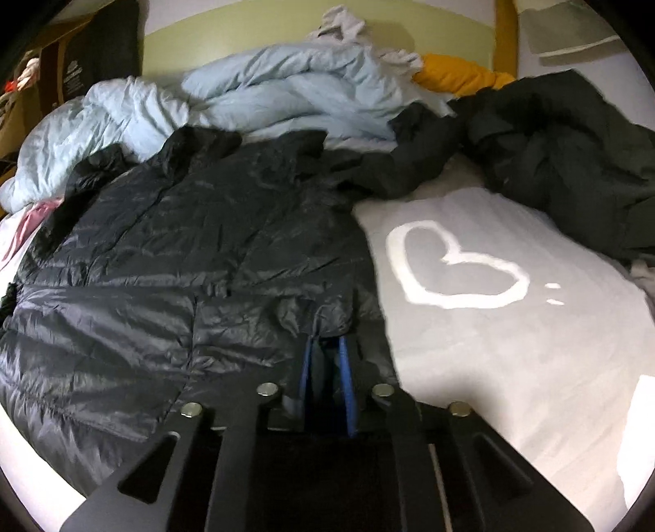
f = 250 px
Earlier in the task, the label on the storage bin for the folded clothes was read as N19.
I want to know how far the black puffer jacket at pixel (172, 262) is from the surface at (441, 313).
21.2 centimeters.
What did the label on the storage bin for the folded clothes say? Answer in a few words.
N19
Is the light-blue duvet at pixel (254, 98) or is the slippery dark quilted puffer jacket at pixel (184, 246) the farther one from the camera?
The light-blue duvet.
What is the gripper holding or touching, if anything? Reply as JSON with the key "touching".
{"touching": "black quilted puffer jacket"}
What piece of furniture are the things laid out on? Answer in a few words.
A bed
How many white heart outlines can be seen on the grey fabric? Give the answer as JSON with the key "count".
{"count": 1}
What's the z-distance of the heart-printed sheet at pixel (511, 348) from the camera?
13.0 centimeters.
